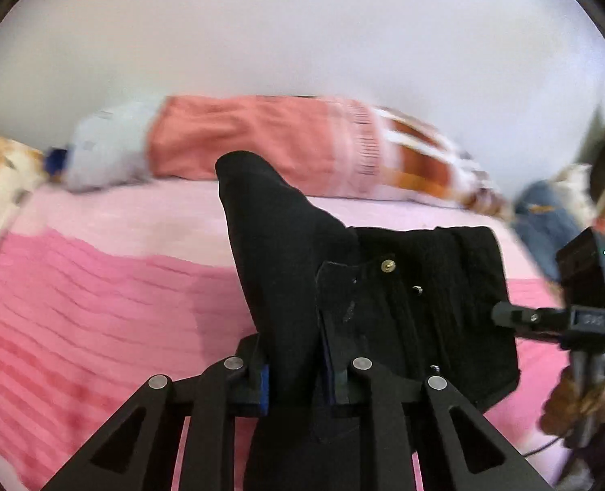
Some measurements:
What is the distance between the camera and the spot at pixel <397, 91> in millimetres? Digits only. 416
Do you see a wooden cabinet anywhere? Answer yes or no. no
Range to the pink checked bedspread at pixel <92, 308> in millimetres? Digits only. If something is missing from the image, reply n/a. 161
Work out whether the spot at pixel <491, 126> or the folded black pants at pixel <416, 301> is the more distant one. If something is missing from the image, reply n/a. spot at pixel <491, 126>
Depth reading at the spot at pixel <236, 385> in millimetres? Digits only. 68
